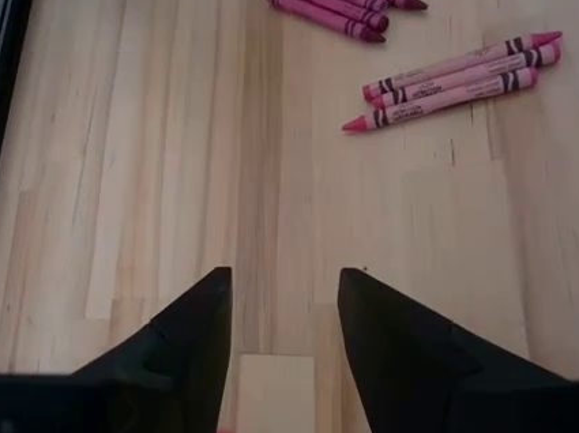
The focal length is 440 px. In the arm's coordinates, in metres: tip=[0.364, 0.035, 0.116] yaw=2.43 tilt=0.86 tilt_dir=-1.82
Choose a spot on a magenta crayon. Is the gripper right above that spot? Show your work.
Magenta crayon: pixel (514, 81)
Spot straight below the gripper: (386, 340)
Error right in the picture ~ 0.075 m
Error up in the picture ~ 0.112 m
Picture right, in the arm's axes = (cos(yaw), sin(yaw)) = (cos(2.43), sin(2.43)) = (-0.757, 0.653)
Picture up, in the arm's axes = (-sin(yaw), cos(yaw)) = (-0.653, -0.757)
Move = error right * picture right + error up * picture up = 0.075 * (-0.757, 0.653) + 0.112 * (-0.653, -0.757) = (-0.130, -0.036) m
Target = tip + move = (0.364, 0.035) + (-0.130, -0.036) = (0.234, -0.001) m
Length of the move = sqrt((-0.130)**2 + (-0.036)**2) = 0.135 m
Lined up (within 0.02 m)? 0.135 >= 0.02, so no
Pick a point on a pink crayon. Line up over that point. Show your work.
Pink crayon: pixel (290, 4)
Spot straight below the gripper: (386, 340)
Error right in the picture ~ -0.031 m
Error up in the picture ~ 0.206 m
Picture right, in the arm's axes = (cos(yaw), sin(yaw)) = (cos(2.43), sin(2.43)) = (-0.757, 0.653)
Picture up, in the arm's axes = (-sin(yaw), cos(yaw)) = (-0.653, -0.757)
Move = error right * picture right + error up * picture up = -0.031 * (-0.757, 0.653) + 0.206 * (-0.653, -0.757) = (-0.111, -0.176) m
Target = tip + move = (0.364, 0.035) + (-0.111, -0.176) = (0.253, -0.141) m
Length of the move = sqrt((-0.111)**2 + (-0.176)**2) = 0.208 m
Lined up already (within 0.02 m)? 0.208 >= 0.02, so no
